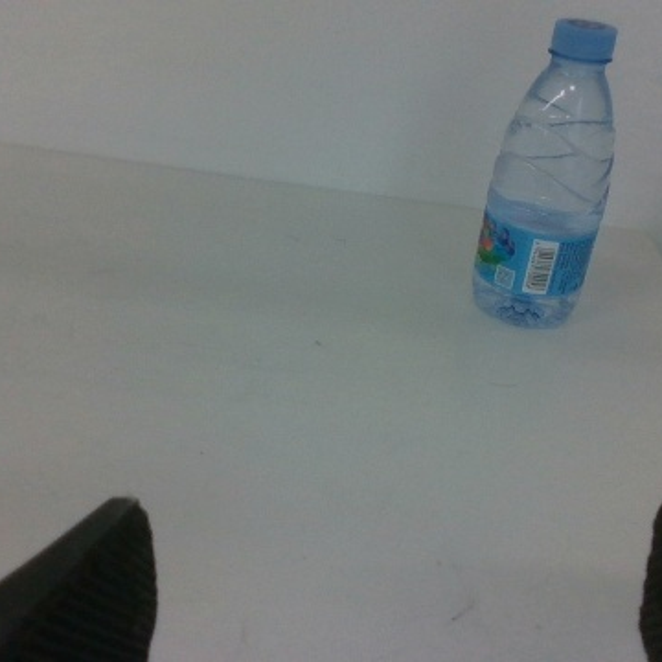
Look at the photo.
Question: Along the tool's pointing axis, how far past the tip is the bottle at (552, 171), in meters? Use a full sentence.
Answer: The bottle at (552, 171) lies ahead of the gripper tips, along the gripper axis, by 0.346 meters.

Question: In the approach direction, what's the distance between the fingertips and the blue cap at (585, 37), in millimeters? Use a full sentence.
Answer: Only counting the approach direction, the blue cap at (585, 37) is forward of the fingertip plane by 345 millimeters.

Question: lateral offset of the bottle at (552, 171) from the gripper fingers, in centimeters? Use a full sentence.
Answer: The left/right displacement of the bottle at (552, 171) relative to the tool tip is 9.3 centimeters right.

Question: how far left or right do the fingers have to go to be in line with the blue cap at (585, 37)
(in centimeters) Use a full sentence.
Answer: The left-right offset of the blue cap at (585, 37) with respect to the end effector is 10.4 centimeters right.

